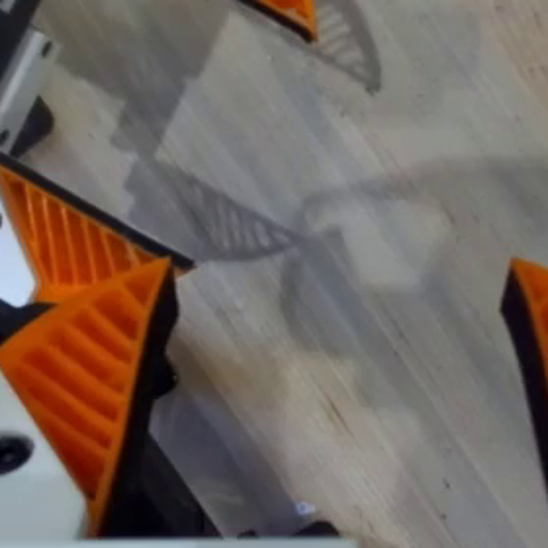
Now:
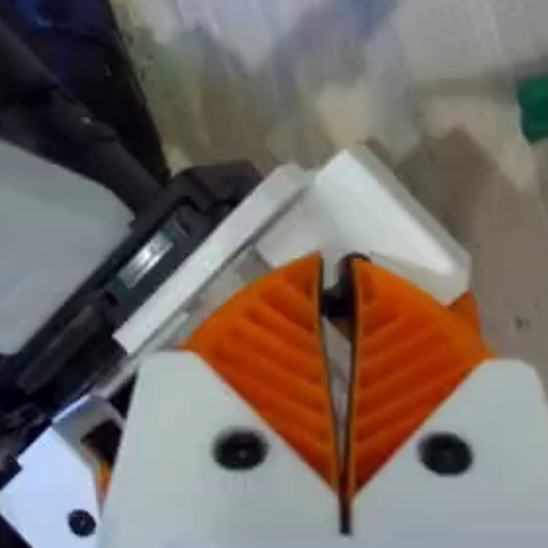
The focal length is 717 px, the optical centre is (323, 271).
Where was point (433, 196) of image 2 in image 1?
hidden
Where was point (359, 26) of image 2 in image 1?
out of view
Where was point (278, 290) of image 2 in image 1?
moved
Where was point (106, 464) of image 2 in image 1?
out of view
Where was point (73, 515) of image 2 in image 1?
out of view
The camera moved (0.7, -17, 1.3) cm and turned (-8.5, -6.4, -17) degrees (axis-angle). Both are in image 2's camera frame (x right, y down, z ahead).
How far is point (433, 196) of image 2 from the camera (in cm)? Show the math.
Same point in image 1: hidden, so can't triangulate
Depth: about 37.1 cm
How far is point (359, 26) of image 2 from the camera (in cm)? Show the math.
Same point in image 1: out of view, so can't triangulate
Depth: about 36.1 cm
